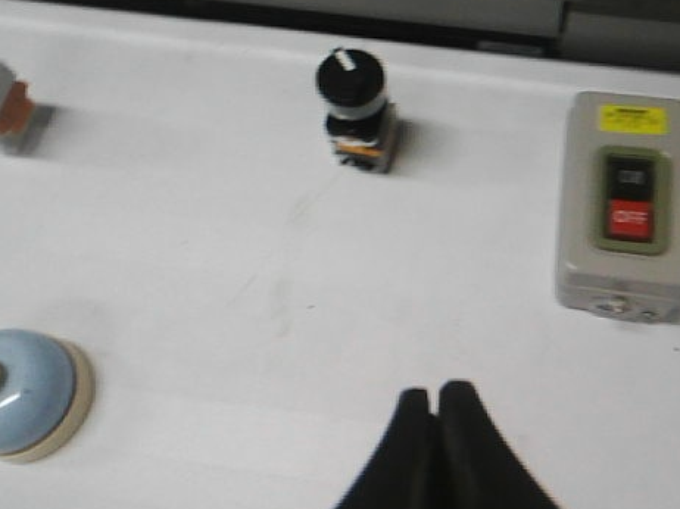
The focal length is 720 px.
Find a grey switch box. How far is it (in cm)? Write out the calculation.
Location: (627, 208)
Endpoints: (622, 318), (634, 96)
Apparent size = sqrt((634 - 622)^2 + (318 - 96)^2) = 222 px
Real size ≈ 10.8 cm
Depth = focal length * real size / apparent size = 720 * 10.8 / 222 = 35.0 cm
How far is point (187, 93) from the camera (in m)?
0.431
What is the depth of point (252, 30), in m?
0.449
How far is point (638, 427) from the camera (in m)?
0.340
